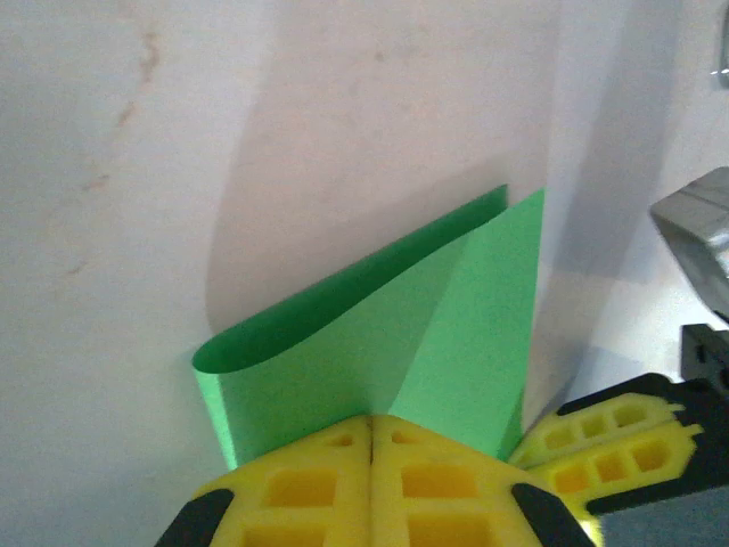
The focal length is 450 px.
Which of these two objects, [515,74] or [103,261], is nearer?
[103,261]

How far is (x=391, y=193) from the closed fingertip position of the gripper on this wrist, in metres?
0.052

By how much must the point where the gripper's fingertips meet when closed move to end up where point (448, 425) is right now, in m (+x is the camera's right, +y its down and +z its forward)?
(0.023, 0.009, 0.036)

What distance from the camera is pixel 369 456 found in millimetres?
73

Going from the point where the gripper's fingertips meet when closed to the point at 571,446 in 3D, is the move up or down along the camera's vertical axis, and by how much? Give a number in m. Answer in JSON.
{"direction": "down", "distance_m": 0.024}

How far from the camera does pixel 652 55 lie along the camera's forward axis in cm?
17.7

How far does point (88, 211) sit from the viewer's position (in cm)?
6.1

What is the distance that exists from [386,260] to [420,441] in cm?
3.9

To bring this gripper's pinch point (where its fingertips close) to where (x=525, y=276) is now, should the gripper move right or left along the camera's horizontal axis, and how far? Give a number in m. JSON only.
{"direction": "right", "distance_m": 0.049}

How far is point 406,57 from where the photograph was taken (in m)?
0.093

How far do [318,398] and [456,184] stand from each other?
0.061 metres

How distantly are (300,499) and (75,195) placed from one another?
2.23 inches

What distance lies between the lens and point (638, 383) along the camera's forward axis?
158mm

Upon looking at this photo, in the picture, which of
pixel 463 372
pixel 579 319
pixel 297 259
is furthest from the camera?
pixel 579 319

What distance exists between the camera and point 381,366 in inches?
4.11

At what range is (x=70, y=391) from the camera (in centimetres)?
6.3

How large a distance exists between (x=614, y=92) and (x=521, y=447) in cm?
13.3

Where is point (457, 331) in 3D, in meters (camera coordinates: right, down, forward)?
(0.025, 0.016, 0.122)

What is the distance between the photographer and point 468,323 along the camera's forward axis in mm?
125

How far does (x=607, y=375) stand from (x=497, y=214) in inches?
5.45

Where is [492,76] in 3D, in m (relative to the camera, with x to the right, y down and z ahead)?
(0.032, -0.050, 0.113)

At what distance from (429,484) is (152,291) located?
53 millimetres

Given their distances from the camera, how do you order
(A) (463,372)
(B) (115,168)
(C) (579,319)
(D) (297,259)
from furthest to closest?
(C) (579,319) → (A) (463,372) → (D) (297,259) → (B) (115,168)

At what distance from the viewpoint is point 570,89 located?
0.140m

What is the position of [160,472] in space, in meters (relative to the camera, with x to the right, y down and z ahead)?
(-0.034, 0.033, 0.074)

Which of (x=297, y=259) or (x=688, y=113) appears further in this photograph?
(x=688, y=113)

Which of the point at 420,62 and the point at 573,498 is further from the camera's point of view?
the point at 573,498
